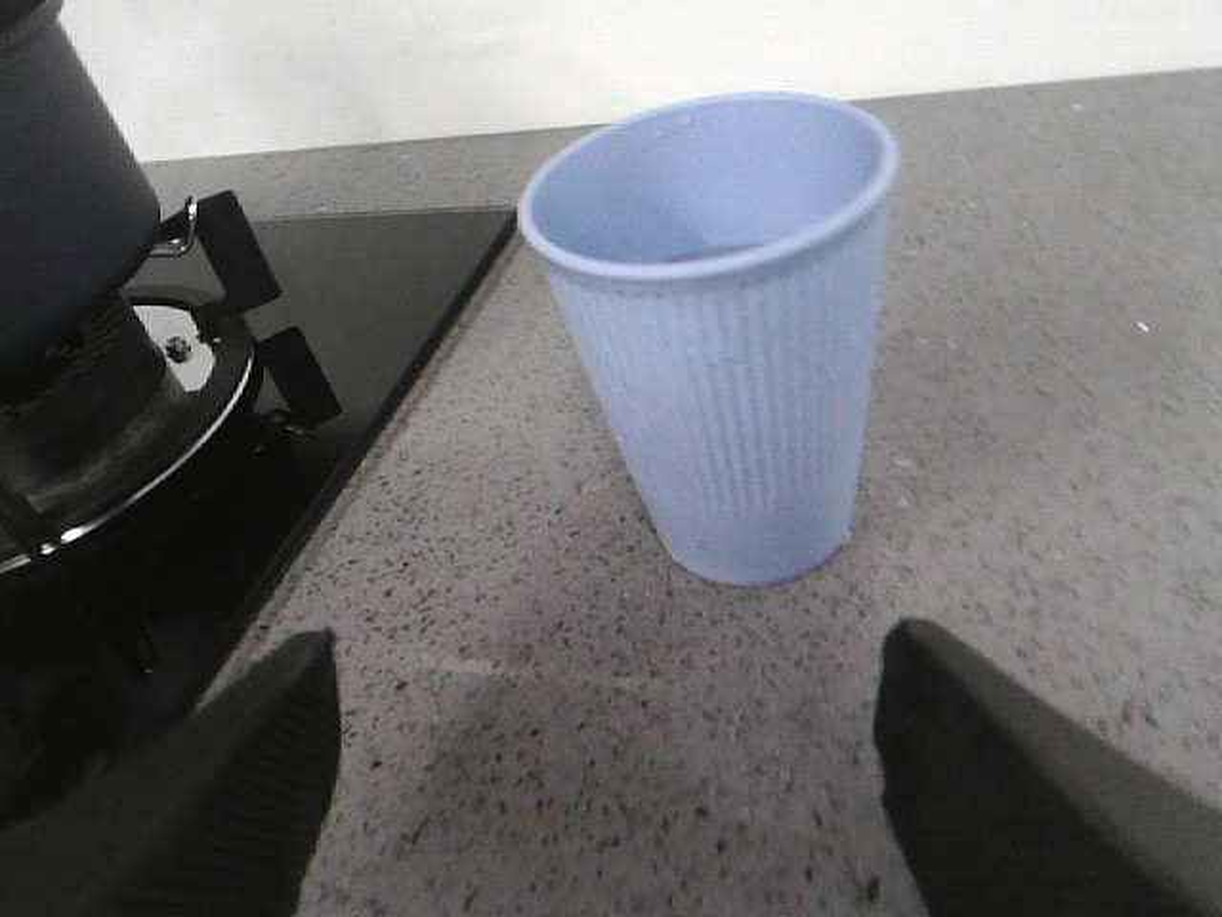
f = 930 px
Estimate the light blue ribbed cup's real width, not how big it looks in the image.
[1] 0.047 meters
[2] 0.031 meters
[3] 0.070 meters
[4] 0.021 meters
3
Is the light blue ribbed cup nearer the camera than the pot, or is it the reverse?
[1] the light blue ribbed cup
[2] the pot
1
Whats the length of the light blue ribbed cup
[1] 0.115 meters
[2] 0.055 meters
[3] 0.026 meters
1
